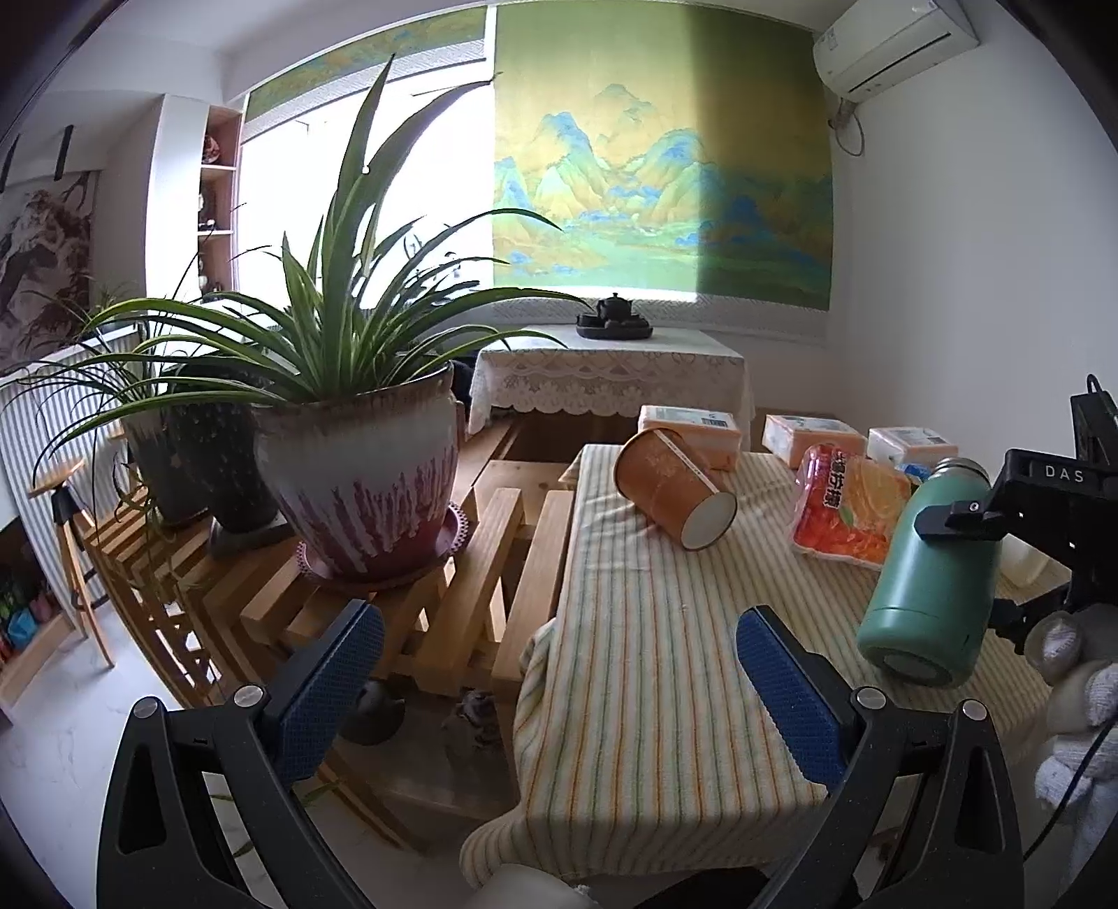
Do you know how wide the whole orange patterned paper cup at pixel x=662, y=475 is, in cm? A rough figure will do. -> Around 6 cm.
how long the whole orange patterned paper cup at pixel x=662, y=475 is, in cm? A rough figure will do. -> Around 10 cm.
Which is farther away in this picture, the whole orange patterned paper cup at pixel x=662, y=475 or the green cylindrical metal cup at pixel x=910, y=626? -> The whole orange patterned paper cup.
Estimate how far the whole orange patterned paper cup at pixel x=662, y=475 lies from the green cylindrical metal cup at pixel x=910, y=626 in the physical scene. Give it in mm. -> Around 204 mm.
